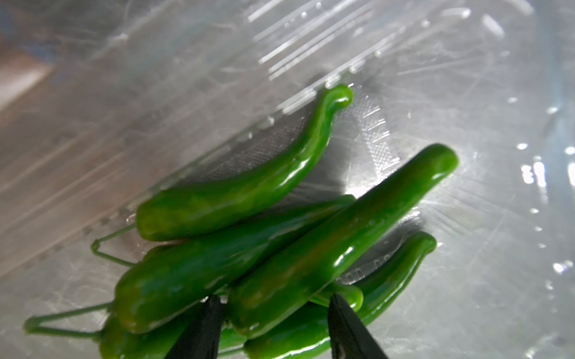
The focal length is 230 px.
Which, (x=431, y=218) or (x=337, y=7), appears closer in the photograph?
(x=337, y=7)

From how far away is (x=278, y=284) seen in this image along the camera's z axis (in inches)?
3.42

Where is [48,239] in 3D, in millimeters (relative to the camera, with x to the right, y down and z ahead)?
(-128, 30, 118)

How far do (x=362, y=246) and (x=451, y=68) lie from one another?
0.267ft

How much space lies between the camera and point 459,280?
14.0 centimetres

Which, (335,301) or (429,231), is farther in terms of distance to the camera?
(429,231)

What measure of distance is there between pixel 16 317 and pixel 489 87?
280 mm

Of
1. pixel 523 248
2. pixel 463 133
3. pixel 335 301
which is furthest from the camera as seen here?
pixel 523 248

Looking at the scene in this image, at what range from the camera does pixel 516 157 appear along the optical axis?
11.8 cm

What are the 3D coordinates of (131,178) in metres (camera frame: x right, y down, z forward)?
(-0.077, 0.000, 0.110)

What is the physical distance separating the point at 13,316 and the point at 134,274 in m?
0.12

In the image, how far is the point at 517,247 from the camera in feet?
0.44

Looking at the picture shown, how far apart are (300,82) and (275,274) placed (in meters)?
0.07

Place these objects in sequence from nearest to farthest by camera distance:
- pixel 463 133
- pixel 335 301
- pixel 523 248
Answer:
1. pixel 335 301
2. pixel 463 133
3. pixel 523 248

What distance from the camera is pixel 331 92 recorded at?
0.10 meters

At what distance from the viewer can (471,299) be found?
146 mm

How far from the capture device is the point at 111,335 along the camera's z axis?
92mm

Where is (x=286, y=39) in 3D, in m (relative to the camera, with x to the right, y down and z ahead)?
(-0.001, -0.054, 0.095)

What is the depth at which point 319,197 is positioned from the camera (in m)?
0.12

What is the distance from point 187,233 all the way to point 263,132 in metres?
0.05

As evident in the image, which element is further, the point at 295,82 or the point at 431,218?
the point at 431,218

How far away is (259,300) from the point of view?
86mm

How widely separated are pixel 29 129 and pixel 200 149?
7.7cm
